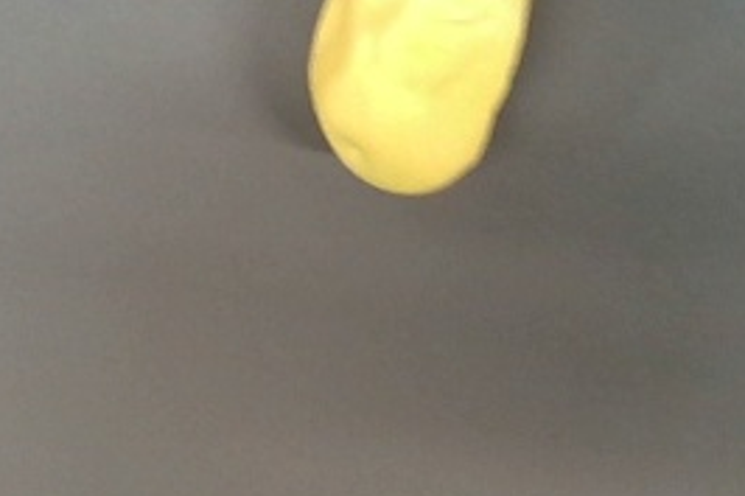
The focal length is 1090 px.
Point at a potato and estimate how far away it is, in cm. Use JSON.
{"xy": [421, 43], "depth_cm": 28.6}
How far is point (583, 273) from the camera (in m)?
0.384
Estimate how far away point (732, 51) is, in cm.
34.5
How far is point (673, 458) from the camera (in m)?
0.423
